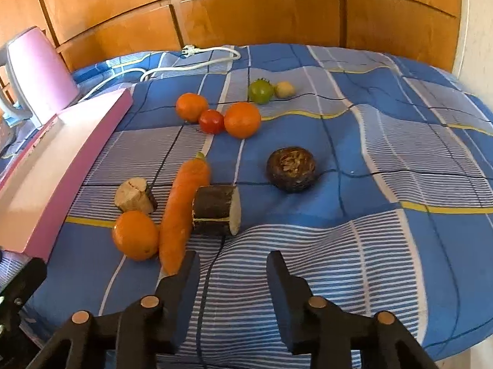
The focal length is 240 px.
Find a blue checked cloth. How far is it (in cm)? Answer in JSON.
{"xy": [391, 164], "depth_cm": 18.9}
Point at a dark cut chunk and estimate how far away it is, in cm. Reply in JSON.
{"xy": [217, 210], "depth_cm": 15.0}
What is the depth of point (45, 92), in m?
0.355
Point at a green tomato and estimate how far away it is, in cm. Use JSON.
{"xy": [261, 90], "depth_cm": 27.8}
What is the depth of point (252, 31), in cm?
45.1
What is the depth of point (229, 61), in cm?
39.8
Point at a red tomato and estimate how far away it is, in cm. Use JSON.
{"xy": [211, 121], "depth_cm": 24.8}
